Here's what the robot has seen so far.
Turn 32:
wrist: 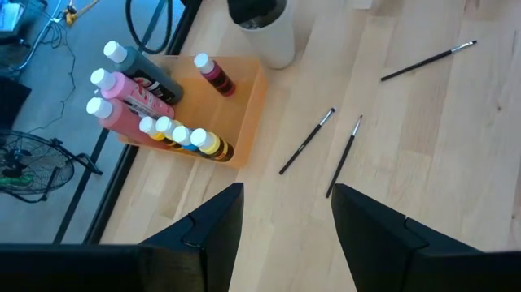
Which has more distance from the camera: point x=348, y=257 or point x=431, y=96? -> Point x=431, y=96
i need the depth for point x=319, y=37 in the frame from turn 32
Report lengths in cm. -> 48.4 centimeters
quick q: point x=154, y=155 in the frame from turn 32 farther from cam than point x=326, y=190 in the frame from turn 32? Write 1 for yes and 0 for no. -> 1
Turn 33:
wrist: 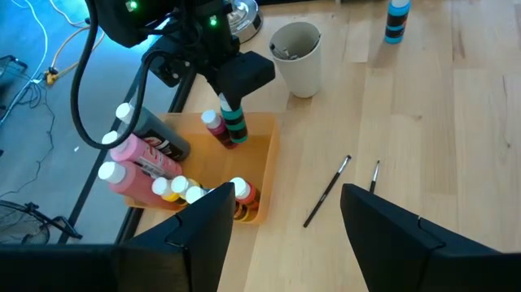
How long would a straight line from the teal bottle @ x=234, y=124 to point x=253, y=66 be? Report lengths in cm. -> 14.3 centimeters
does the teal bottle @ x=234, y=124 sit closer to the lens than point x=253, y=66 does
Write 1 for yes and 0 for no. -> 0
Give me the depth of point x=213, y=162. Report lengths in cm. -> 51.4 centimeters
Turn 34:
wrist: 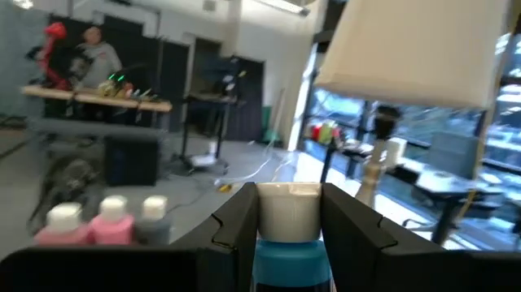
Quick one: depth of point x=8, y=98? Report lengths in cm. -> 358.9 centimeters
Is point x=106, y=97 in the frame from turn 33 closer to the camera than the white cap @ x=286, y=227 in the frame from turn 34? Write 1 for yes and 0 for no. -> 0
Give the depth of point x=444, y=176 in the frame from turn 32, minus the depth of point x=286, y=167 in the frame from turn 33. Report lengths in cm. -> -11.1 centimeters
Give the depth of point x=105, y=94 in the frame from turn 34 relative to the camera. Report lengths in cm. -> 259.4 centimeters
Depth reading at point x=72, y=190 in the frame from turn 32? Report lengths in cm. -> 179.2 centimeters
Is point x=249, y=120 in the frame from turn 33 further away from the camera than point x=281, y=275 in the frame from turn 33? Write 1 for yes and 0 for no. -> 1
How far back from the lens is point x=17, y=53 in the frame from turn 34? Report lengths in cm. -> 353.9 centimeters
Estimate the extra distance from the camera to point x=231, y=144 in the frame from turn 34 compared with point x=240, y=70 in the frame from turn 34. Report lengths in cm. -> 177.5 centimeters
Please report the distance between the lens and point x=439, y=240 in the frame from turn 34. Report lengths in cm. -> 177.1 centimeters
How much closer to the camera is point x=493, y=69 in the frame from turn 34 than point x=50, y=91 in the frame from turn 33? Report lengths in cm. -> 194.3 centimeters
